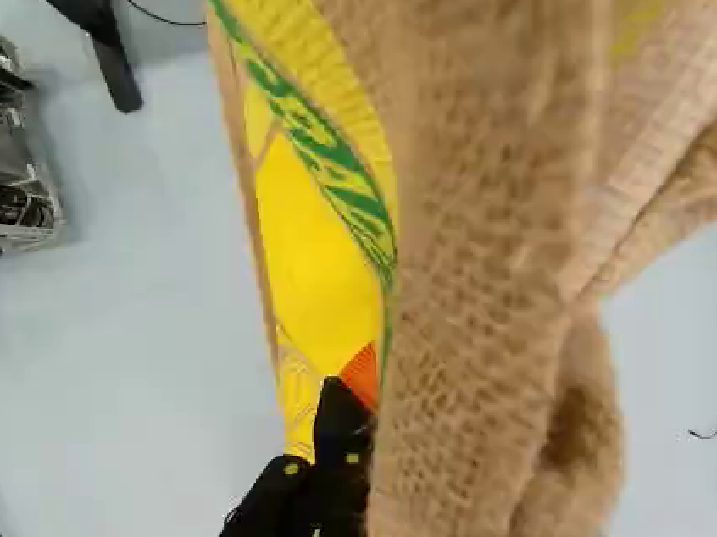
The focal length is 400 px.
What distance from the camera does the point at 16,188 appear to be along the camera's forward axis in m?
1.036

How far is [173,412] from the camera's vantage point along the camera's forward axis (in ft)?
3.973

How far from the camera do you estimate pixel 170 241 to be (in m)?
1.202

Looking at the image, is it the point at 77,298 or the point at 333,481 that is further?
the point at 77,298

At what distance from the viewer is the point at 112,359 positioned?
1206 mm

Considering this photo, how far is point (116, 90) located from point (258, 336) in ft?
2.543

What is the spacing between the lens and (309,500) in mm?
120

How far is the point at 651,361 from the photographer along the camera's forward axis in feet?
3.986

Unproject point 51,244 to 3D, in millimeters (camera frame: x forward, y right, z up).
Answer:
(1199, -866, 64)

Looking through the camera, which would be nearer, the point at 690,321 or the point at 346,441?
the point at 346,441

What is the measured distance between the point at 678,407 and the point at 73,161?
197.4 centimetres

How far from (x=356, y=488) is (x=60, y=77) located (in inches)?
58.17

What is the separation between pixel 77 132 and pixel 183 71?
0.343 metres

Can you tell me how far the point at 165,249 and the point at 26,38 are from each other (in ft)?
2.249

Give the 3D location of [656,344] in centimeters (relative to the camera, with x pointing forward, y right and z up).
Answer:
(121.4, 94.6, -24.2)

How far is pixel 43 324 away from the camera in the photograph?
1.202 meters

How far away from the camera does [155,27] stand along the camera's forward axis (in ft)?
3.910

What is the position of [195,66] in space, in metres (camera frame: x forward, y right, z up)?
(1.194, -0.450, 0.559)

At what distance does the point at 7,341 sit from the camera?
3.944 feet

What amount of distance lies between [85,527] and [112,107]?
4.084 ft

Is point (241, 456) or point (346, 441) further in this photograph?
point (241, 456)
